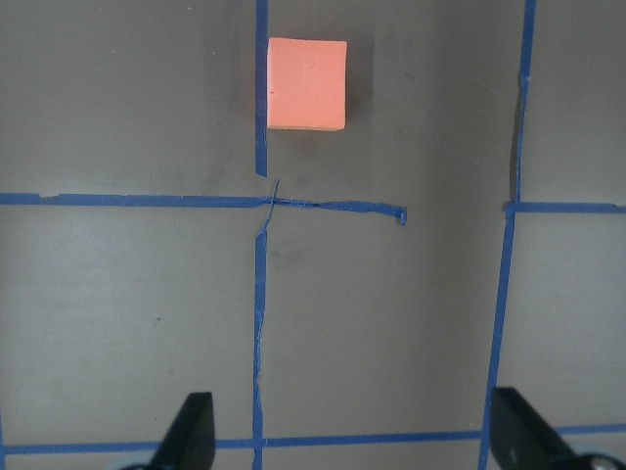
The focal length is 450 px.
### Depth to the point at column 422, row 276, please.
43.7 centimetres

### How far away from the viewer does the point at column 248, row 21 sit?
38.0 centimetres

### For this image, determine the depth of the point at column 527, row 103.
41.5 centimetres

